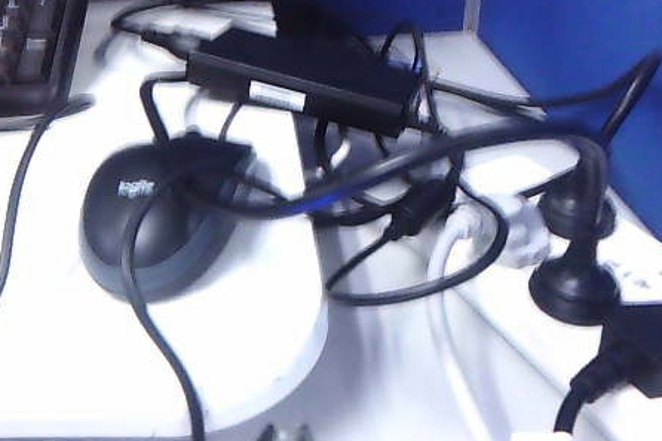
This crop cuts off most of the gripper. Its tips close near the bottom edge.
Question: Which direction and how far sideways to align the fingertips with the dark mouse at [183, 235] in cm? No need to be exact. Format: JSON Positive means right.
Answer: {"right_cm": -5}

